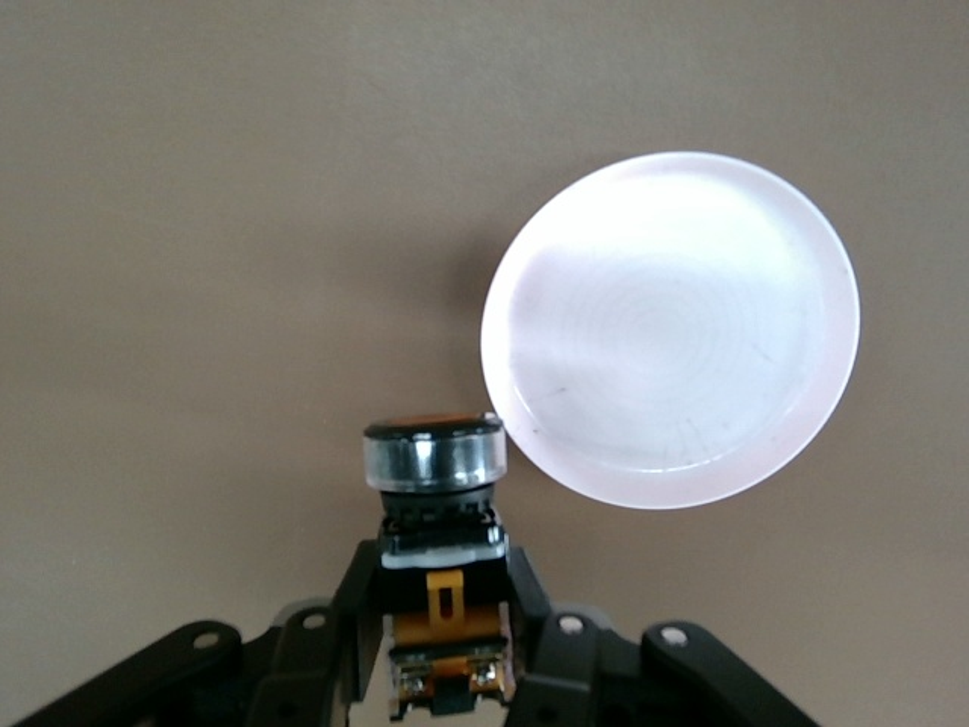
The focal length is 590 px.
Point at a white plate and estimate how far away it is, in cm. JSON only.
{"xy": [671, 321], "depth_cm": 30.5}
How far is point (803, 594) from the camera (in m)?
0.35
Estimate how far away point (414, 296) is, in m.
0.32
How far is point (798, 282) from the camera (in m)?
0.29
